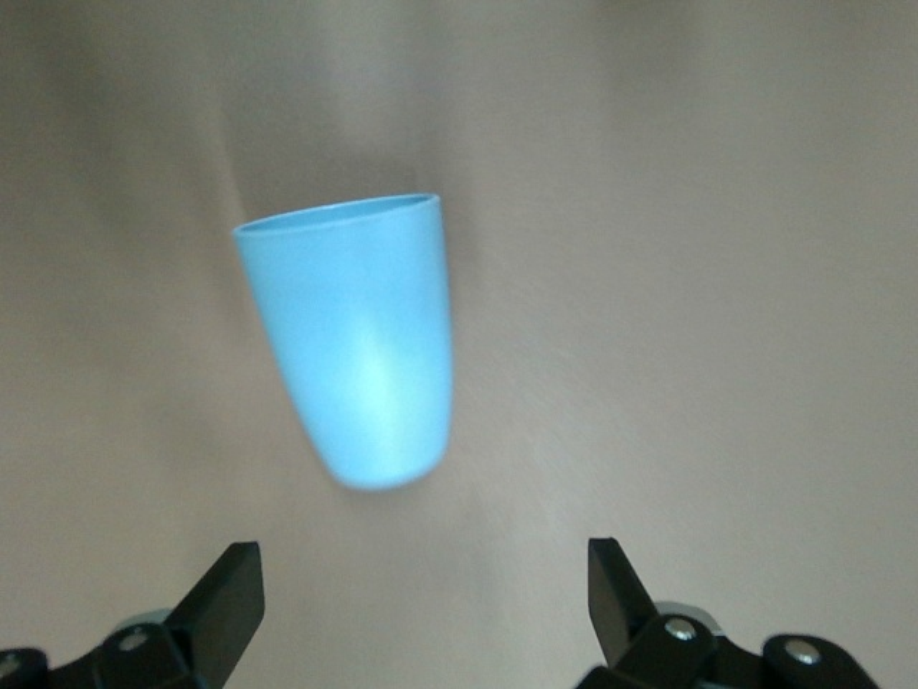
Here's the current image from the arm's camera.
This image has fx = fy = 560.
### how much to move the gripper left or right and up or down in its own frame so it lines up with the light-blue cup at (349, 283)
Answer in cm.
Left: 2.8 centimeters / up: 7.8 centimeters

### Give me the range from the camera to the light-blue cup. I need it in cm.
19.4 centimeters

